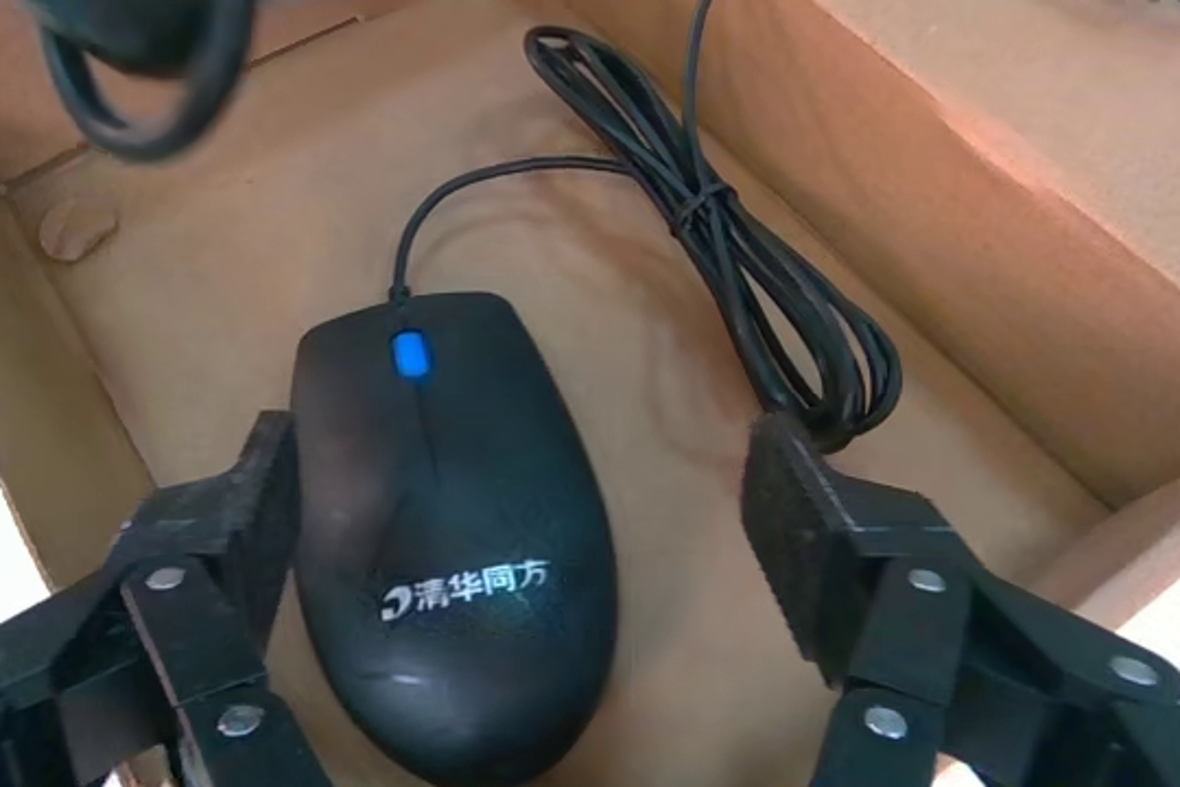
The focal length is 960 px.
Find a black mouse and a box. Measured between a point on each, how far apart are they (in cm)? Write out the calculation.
Black mouse: pixel (453, 556), depth ≈ 17.5 cm
Box: pixel (1058, 165), depth ≈ 18.6 cm
Difference across the image ≈ 14.1 cm
Depth difference = 18.6 - 17.5 = 1.1 cm
Straight-line distance = sqrt(difference across the image^2 + depth difference^2) = sqrt(14.1^2 + 1.1^2) = 14.1 cm
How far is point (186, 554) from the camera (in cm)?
11.2
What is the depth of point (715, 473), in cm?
21.7
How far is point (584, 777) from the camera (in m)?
0.189
